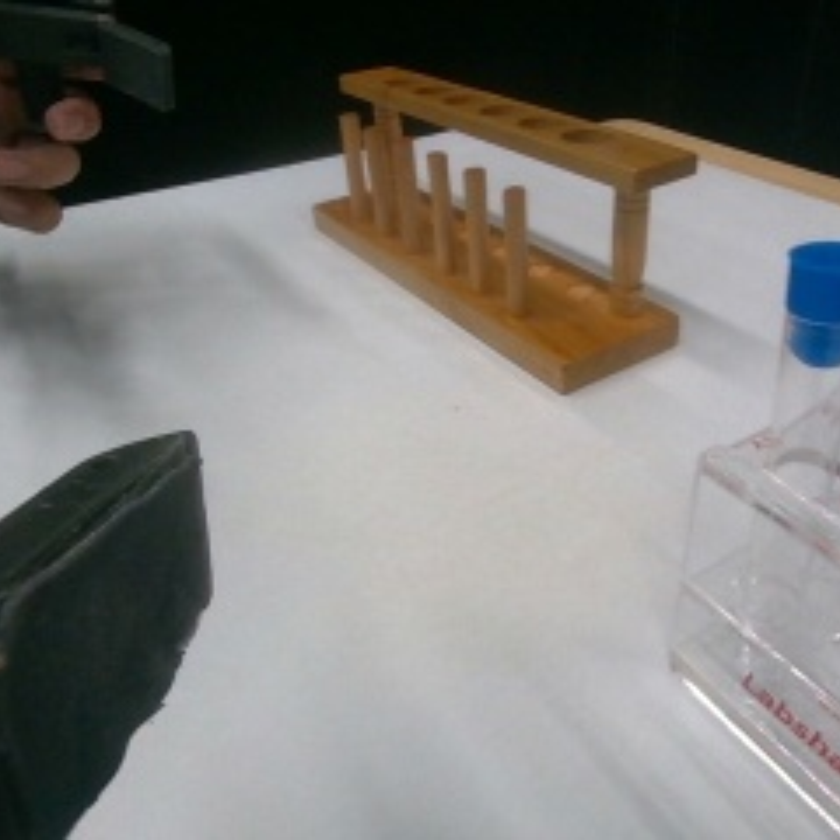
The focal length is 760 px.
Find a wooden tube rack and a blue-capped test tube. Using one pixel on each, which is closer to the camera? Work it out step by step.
Wooden tube rack: at (572, 323), depth ≈ 33.1 cm
Blue-capped test tube: at (834, 267), depth ≈ 13.1 cm
Compare the depths: 13.1 < 33.1
Closer: blue-capped test tube
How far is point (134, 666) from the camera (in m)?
0.071
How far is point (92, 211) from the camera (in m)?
0.520
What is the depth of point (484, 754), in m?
0.184
